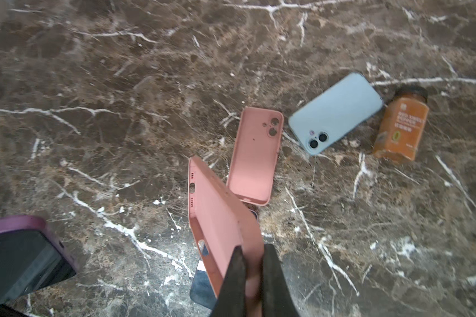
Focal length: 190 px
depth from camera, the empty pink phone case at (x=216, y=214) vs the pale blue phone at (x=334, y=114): closer
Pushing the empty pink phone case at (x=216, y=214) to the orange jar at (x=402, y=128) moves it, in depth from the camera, farther
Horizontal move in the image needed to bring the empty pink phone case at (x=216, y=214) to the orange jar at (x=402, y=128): right.
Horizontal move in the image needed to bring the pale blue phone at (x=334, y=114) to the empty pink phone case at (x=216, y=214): left.
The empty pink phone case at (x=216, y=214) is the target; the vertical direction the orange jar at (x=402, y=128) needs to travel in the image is down.
